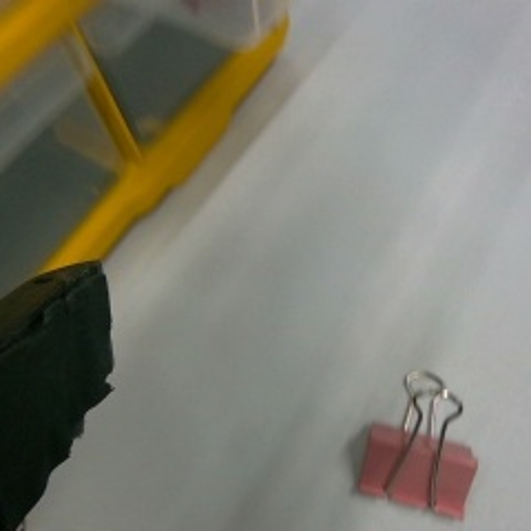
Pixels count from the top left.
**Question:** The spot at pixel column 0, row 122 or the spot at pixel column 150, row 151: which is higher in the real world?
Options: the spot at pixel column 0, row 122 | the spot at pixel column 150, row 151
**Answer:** the spot at pixel column 0, row 122

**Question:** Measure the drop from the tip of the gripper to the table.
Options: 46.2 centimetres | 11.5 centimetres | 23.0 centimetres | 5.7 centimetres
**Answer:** 11.5 centimetres

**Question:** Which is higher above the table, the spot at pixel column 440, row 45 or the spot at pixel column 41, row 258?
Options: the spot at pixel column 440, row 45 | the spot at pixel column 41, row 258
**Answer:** the spot at pixel column 41, row 258

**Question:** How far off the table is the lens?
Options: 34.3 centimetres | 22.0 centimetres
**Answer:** 22.0 centimetres

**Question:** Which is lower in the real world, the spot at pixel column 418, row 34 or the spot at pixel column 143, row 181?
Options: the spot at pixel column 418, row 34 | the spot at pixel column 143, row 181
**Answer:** the spot at pixel column 418, row 34

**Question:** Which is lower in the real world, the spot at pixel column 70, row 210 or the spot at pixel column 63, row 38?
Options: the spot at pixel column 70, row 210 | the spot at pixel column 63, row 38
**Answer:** the spot at pixel column 70, row 210

